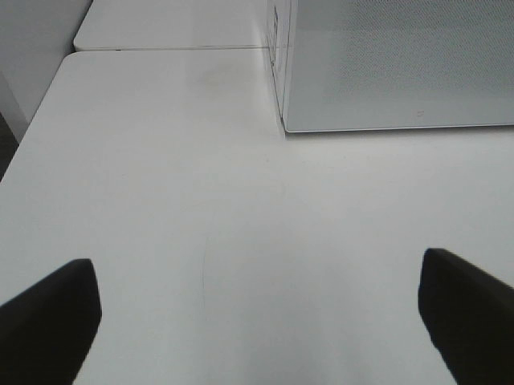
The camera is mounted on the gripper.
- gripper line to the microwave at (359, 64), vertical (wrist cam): up: 2.8 cm
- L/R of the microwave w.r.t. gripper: right
